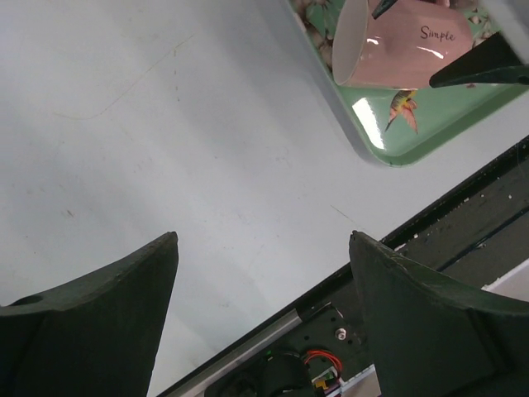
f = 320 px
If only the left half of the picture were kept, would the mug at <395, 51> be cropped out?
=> Yes.
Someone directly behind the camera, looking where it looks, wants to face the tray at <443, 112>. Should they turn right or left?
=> Right.
